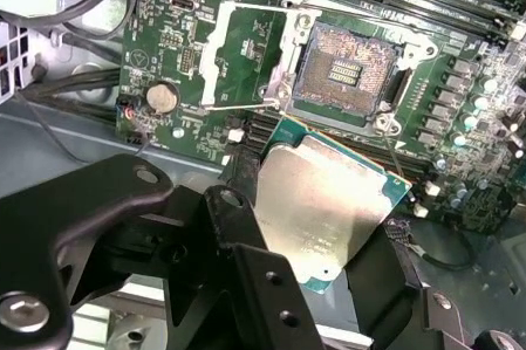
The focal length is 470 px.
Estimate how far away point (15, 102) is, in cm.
32.1
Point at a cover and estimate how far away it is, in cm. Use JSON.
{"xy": [241, 59], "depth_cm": 30.2}
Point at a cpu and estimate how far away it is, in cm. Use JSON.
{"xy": [320, 204], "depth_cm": 14.3}
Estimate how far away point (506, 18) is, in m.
0.276
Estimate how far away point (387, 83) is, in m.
0.303
